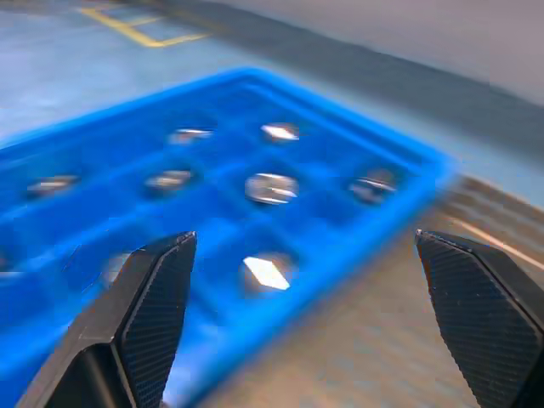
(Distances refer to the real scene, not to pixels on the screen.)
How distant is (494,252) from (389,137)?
180 millimetres

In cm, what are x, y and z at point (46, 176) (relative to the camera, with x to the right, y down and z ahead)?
(-16.9, -2.0, 25.3)

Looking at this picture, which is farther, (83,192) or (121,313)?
(83,192)

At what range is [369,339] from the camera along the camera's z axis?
19.2 centimetres

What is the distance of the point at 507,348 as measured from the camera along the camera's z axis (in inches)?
2.53

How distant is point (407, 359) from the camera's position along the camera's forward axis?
18.6cm

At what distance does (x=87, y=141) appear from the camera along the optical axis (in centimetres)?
26.3

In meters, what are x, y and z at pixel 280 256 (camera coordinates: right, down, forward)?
(0.009, 0.035, 0.222)

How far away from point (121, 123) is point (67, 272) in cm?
13.1

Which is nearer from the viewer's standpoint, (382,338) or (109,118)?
(382,338)

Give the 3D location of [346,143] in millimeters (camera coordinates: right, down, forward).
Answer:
(62, -47, 267)

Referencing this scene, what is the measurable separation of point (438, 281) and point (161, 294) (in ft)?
0.236

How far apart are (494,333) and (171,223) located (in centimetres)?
19.5

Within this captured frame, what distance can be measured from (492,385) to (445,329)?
1.9cm

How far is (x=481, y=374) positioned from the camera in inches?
2.85

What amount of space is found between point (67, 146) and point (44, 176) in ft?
0.093

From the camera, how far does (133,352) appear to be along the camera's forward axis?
0.200 ft

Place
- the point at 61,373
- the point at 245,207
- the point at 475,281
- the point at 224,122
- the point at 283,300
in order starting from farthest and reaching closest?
the point at 224,122
the point at 245,207
the point at 283,300
the point at 475,281
the point at 61,373

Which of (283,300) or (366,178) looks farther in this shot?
(366,178)

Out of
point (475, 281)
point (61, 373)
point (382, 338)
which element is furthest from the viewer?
point (382, 338)

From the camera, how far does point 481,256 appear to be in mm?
75

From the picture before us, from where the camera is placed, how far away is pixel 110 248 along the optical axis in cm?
20.6

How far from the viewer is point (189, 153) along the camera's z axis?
0.269 metres
